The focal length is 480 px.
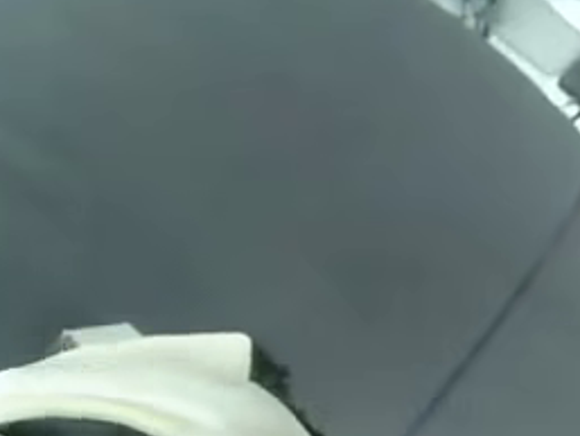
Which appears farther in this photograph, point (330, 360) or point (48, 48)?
point (48, 48)

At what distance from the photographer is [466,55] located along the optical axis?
0.389m

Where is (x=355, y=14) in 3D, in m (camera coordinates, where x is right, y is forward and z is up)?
(0.056, 0.399, 0.184)

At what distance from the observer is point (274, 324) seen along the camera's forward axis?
0.356 metres

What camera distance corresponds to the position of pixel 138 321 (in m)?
0.360

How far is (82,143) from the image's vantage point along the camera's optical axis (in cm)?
38.9

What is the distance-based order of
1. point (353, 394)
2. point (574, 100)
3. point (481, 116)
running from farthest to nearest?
point (574, 100)
point (481, 116)
point (353, 394)

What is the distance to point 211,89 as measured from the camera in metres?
0.391

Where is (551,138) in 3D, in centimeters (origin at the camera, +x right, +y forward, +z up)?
(22.8, 37.4, 7.8)

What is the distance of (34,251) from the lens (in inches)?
14.77

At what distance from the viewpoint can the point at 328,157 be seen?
0.376m

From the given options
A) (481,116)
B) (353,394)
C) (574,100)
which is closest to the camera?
(353,394)

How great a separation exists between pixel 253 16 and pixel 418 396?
350mm

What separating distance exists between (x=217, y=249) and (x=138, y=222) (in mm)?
70

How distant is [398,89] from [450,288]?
0.554 feet

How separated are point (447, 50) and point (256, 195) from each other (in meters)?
0.212

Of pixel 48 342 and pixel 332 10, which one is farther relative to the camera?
pixel 332 10

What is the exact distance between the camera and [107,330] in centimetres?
35.2

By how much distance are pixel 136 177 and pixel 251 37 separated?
155 mm

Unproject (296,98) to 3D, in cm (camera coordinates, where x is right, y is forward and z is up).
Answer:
(0.5, 38.6, 9.9)

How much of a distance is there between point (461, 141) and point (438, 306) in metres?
0.137

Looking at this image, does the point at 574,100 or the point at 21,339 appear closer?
the point at 21,339

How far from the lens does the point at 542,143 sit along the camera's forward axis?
1.225ft
